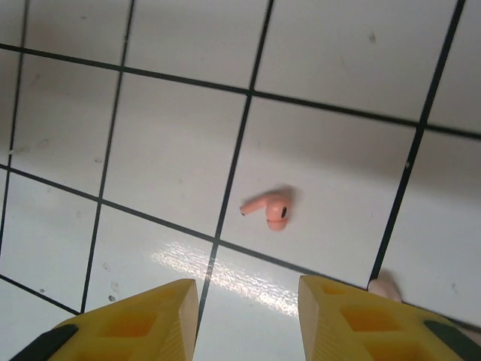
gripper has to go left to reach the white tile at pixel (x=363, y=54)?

No

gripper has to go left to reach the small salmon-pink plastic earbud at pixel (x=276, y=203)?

No

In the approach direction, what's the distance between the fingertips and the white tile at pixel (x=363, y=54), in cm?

About 11 cm

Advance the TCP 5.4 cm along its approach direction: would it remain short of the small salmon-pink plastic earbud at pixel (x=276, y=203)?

Yes

